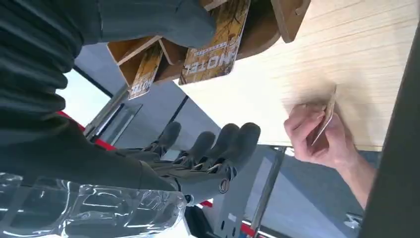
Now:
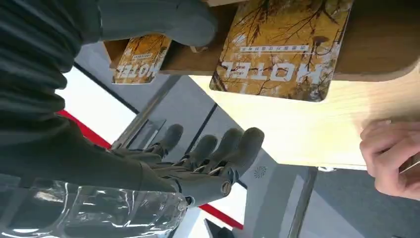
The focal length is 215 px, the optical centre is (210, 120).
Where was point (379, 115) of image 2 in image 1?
[299, 101]
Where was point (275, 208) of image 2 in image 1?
[241, 188]
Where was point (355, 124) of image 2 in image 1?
[285, 108]
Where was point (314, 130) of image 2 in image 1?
[258, 112]
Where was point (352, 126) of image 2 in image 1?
[284, 109]
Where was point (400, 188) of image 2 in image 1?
[309, 155]
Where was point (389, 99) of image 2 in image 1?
[303, 89]
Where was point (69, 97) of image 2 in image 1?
hidden
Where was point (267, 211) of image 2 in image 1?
[234, 191]
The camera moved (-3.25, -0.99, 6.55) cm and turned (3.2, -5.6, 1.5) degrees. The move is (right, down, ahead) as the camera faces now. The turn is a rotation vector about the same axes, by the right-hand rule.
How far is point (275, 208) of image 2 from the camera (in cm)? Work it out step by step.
Match in image 1: (241, 188)
Lens distortion: small
Without the rotation = (241, 188) rotated by (-3.2, 5.6, -1.5) degrees = (266, 202)
Parallax in x = 266 - 275 = -9 px, too small to triangulate
Estimated depth ≈ 113.5 cm
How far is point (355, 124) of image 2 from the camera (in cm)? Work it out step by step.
Match in image 1: (285, 108)
Lens distortion: small
Without the rotation = (285, 108) rotated by (-3.2, 5.6, -1.5) degrees = (309, 117)
Parallax in x = 309 - 355 = -46 px
Pixels from centre = 309 - 210 = 99 px
Depth = (focal length × move right - pixels from centre × move ahead) / parallax = (215 × (-3.25) - 99 × 6.55) / (-46) = (-698.75 - 648.45) / (-46) = -1347.2 / (-46) = 29.3 cm
